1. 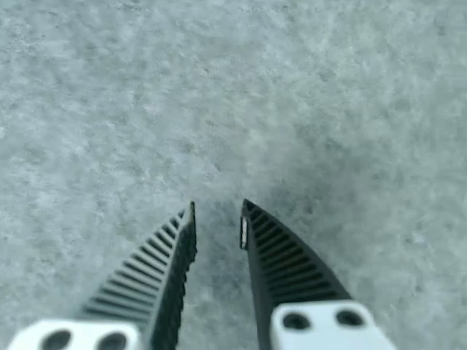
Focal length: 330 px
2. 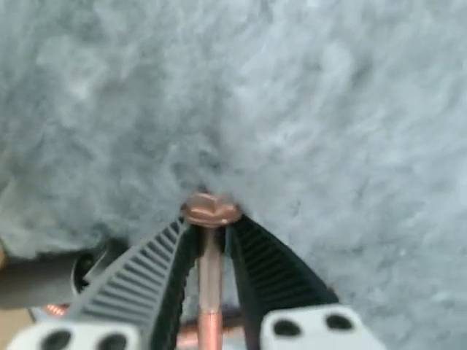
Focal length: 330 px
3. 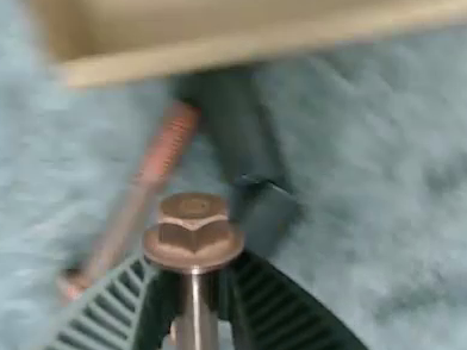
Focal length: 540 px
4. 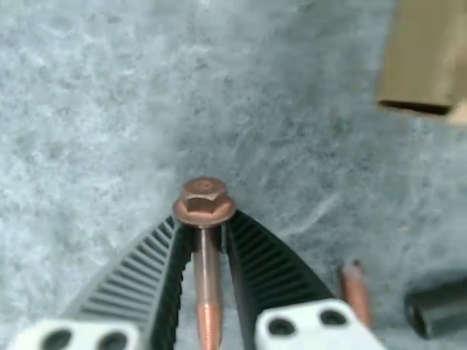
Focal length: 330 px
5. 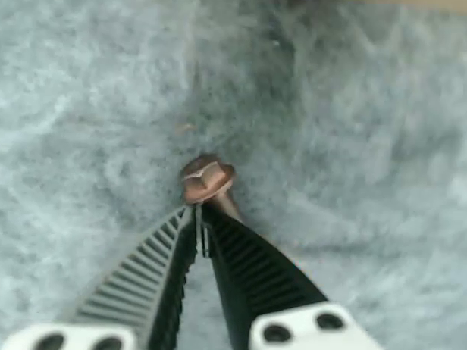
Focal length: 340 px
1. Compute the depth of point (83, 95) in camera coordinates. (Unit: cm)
12.1 cm
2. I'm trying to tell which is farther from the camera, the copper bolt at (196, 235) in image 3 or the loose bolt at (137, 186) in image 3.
The loose bolt
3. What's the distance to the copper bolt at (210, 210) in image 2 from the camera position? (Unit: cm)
11.4 cm
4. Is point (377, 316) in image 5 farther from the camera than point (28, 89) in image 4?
Yep
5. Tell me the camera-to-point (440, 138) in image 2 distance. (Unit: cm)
10.8 cm
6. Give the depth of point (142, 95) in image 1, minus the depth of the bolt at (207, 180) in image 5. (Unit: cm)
2.9 cm
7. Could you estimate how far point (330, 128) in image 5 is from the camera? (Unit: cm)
13.2 cm
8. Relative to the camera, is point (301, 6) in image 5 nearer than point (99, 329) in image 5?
Nope
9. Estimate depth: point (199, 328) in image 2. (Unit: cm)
13.7 cm
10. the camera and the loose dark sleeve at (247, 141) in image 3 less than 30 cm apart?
Yep
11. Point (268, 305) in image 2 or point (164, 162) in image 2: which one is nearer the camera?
Point (268, 305) in image 2
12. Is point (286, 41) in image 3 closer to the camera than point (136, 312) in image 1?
Nope
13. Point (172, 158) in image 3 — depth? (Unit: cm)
16.5 cm
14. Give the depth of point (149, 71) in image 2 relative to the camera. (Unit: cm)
10.5 cm
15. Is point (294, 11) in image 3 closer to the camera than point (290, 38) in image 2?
Nope
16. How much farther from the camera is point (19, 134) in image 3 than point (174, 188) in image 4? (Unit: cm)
3.4 cm
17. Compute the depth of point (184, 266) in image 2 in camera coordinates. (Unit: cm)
10.5 cm
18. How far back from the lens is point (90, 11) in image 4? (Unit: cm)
12.3 cm
